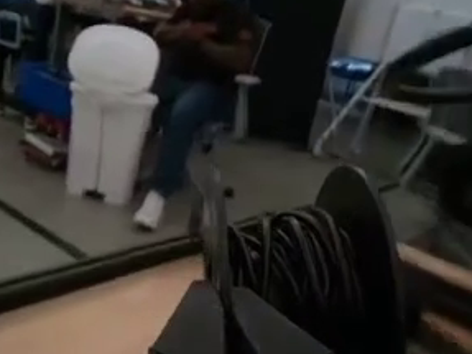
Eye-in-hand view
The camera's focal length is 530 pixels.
Prompt: Seen through the back of a slide of this image, which side holds the black disc-shaped spool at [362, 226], right or left?
Response: left

Prompt: If the image were cropped to keep only x < width / 2, would the black disc-shaped spool be cut out?
Response: yes

